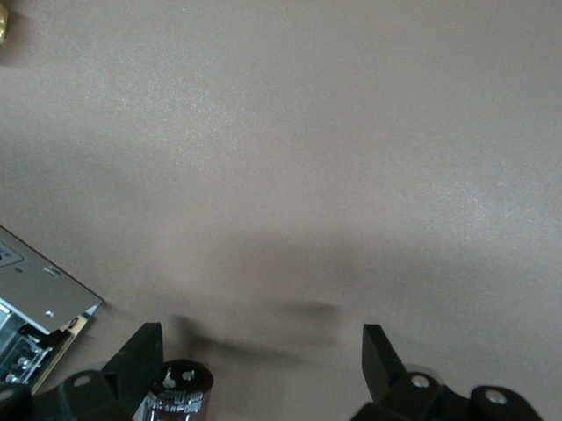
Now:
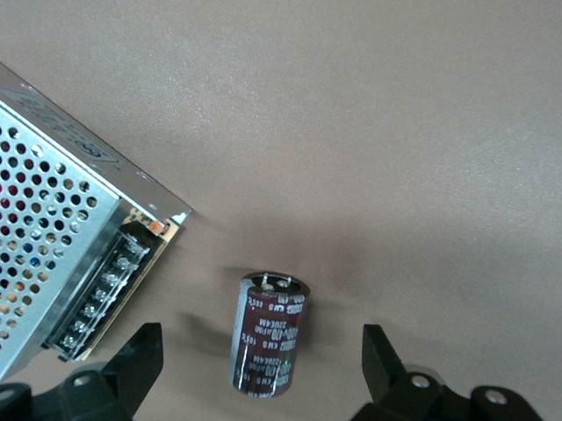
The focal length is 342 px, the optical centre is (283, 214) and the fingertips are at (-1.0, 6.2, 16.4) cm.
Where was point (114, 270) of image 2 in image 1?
[13, 372]
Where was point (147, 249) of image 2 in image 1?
[50, 348]
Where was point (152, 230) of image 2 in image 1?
[54, 330]
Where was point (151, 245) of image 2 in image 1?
[53, 344]
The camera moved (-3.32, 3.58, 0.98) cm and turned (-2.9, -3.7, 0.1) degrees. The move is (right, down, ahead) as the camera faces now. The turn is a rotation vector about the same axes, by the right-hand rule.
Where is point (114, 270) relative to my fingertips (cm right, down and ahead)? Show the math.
Match in image 1: (13, 372)
Lens distortion: small
Corrected for the turn = (13, 372) rotated by (2.9, 3.7, -0.1) degrees = (52, 345)
Disparity in y = 345 − 270 = 75 px
Pixels from centre = 345 − 214 = 131 px
Depth = (focal length × move down − pixels from centre × move ahead) ÷ disparity = (342 × 3.58 − 131 × 0.98) ÷ 75 = (1224.36 − 128.38) ÷ 75 = 1095.98 ÷ 75 = 14.6 cm
Right of the camera = (x − centre x) × depth ÷ focal length = (114 − 283) × 14.6 ÷ 342 = -7.2 cm
Down from the camera = (y − centre y) × depth ÷ focal length = (270 − 214) × 14.6 ÷ 342 = 2.4 cm
Offset = (right, down, depth) − fingertips = (-7.2, 2.4, 14.6) − (-1.0, 6.2, 16.4) = (-6.2, -3.8, -1.8) cm
Is that point where the fingertips would close? no
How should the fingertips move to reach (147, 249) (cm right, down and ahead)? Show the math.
Match in image 1: (50, 348)
Lens distortion: small
Corrected for the turn = (50, 348) rotated by (2.9, 3.7, -0.1) degrees = (85, 324)
Disparity in y = 324 − 249 = 75 px
Pixels from centre = 324 − 214 = 110 px
Depth = (focal length × move down − pixels from centre × move ahead) ÷ disparity = (342 × 3.58 − 110 × 0.98) ÷ 75 = (1224.36 − 107.8) ÷ 75 = 1116.56 ÷ 75 = 14.9 cm
Right of the camera = (x − centre x) × depth ÷ focal length = (147 − 283) × 14.9 ÷ 342 = -5.9 cm
Down from the camera = (y − centre y) × depth ÷ focal length = (249 − 214) × 14.9 ÷ 342 = 1.5 cm
Offset = (right, down, depth) − fingertips = (-5.9, 1.5, 14.9) − (-1.0, 6.2, 16.4) = (-4.9, -4.7, -1.5) cm
Is that point where the fingertips would close? no
